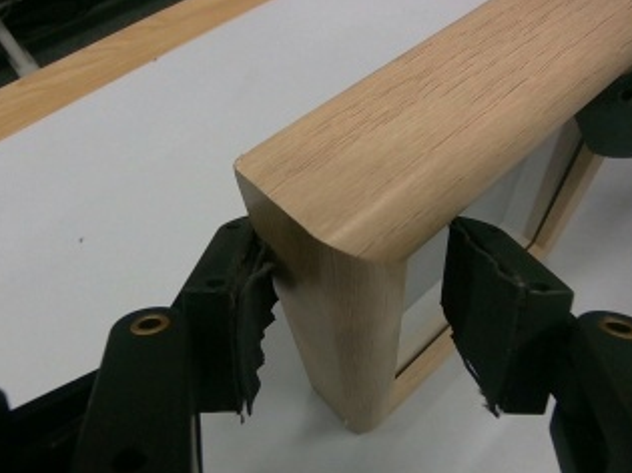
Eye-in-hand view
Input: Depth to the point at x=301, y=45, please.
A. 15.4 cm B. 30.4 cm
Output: B. 30.4 cm
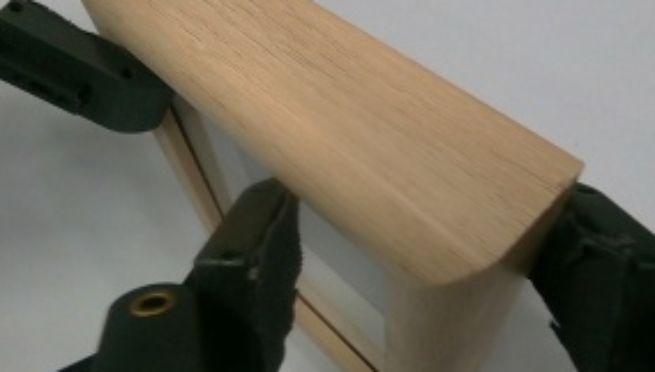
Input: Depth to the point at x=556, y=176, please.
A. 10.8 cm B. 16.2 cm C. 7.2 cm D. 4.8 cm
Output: C. 7.2 cm
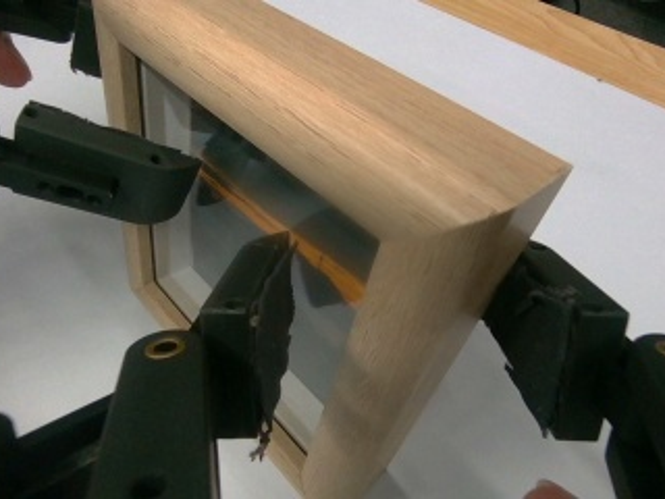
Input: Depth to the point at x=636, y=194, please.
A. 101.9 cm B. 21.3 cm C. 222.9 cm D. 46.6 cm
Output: B. 21.3 cm
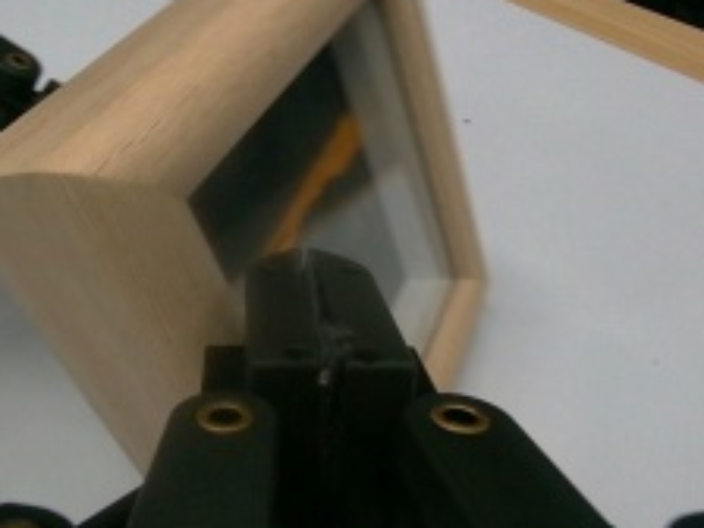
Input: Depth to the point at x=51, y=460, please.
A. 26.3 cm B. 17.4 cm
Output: B. 17.4 cm
